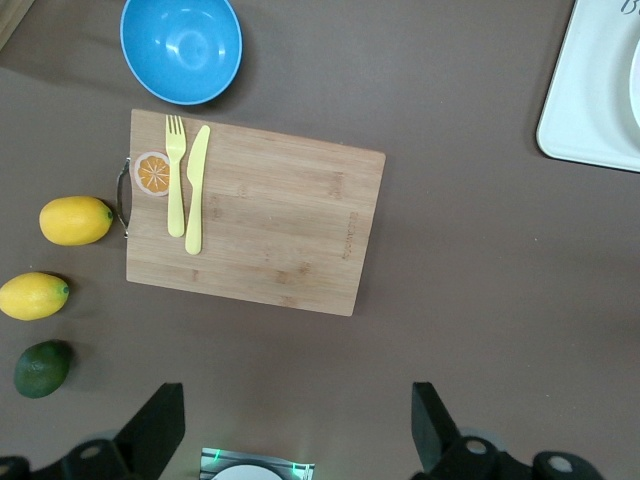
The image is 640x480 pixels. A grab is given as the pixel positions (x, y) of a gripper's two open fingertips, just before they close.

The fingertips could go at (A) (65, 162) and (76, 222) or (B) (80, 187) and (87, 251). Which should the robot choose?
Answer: B

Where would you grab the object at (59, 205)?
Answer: [[64, 188], [95, 248]]

